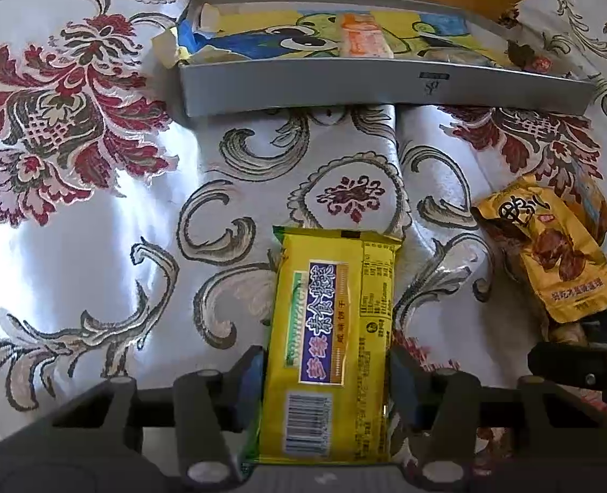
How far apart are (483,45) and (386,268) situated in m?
0.404

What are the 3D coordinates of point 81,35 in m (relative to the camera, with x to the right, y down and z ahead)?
(-0.168, -0.158, 0.234)

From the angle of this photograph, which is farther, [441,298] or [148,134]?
[148,134]

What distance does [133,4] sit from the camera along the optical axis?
27.1 centimetres

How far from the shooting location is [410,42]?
0.380m

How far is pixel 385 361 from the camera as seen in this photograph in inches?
5.89

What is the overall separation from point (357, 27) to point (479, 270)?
0.739 feet

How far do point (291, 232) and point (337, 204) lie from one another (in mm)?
35

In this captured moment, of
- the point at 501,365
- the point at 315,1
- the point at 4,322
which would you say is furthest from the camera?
the point at 315,1

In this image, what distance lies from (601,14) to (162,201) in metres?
0.512

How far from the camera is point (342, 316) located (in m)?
0.160

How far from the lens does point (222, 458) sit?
63 millimetres

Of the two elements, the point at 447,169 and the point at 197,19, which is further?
the point at 197,19

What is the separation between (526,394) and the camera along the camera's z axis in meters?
0.082

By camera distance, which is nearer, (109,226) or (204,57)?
(109,226)

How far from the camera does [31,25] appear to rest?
216 mm

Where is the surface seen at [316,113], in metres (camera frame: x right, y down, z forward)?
(0.009, -0.095, 0.274)

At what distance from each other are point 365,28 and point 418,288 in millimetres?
230

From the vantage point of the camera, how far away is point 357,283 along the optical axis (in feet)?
0.549

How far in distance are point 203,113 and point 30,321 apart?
6.62 inches

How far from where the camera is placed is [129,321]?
0.527 ft

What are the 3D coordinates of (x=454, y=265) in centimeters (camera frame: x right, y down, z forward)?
(7.4, 0.9, 18.6)

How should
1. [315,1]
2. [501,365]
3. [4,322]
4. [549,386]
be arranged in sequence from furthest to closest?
[315,1] → [501,365] → [4,322] → [549,386]
